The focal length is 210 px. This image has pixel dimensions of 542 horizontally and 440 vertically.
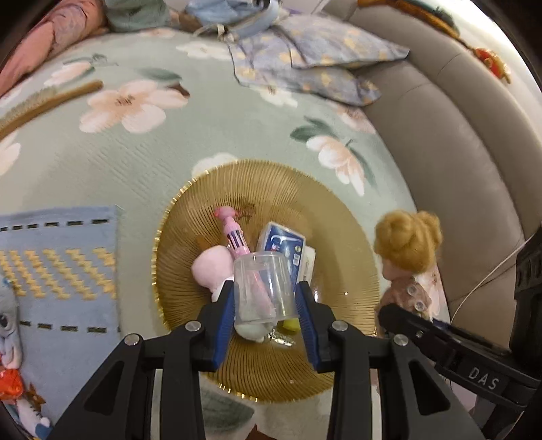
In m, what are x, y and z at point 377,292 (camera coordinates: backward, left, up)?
(-0.257, -0.156, -0.086)

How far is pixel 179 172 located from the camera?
0.262m

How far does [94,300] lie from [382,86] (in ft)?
3.188

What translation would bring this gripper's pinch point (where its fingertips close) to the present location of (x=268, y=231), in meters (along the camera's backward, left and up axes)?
(-0.123, -0.002, 0.036)

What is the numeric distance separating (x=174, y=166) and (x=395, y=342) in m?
0.301

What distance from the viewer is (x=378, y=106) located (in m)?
0.607

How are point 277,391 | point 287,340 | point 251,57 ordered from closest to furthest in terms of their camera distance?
point 277,391
point 287,340
point 251,57

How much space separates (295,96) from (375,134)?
0.360m

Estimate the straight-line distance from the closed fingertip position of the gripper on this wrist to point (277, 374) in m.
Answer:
0.129

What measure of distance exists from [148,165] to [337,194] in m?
0.331

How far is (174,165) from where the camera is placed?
263 mm

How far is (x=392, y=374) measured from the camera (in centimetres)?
5.2

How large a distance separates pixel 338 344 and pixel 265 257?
72 mm

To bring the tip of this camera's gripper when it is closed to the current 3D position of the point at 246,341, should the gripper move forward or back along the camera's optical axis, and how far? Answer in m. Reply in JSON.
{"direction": "forward", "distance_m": 0.082}

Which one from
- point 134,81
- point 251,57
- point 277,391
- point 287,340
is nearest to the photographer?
point 277,391

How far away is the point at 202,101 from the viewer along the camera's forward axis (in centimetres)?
33.7

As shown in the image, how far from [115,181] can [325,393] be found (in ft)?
1.331

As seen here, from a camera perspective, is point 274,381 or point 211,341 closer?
point 211,341

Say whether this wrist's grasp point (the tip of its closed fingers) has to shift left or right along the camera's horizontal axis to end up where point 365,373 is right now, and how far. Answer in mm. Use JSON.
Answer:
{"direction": "right", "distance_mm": 32}

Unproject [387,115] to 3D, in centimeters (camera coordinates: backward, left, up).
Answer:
(-59.3, -44.6, 43.4)

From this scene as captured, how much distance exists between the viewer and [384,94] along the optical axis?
1.854ft

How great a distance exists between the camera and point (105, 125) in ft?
0.760

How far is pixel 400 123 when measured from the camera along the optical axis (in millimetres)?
562

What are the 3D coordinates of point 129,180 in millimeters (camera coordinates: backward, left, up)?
(-225, 181, 67)

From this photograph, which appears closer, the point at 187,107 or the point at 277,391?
the point at 277,391

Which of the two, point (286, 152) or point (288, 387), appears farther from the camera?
point (286, 152)

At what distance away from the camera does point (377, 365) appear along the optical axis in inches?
2.46
